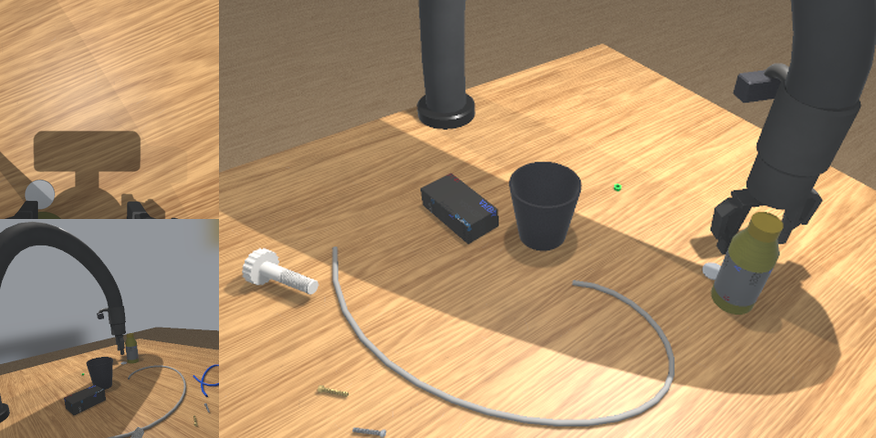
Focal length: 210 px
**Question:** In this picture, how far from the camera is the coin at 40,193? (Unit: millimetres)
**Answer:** Approx. 177 mm.

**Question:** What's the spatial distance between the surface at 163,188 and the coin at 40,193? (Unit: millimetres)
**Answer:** Approx. 109 mm.

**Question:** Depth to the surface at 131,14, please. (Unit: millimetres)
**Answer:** Approx. 196 mm.

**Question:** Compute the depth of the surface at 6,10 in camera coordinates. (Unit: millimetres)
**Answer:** Approx. 183 mm.

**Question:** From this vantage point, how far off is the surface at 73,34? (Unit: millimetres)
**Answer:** Approx. 189 mm.

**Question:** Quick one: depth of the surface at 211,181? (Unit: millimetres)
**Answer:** Approx. 198 mm.

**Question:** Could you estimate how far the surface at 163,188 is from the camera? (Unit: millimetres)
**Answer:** Approx. 193 mm.

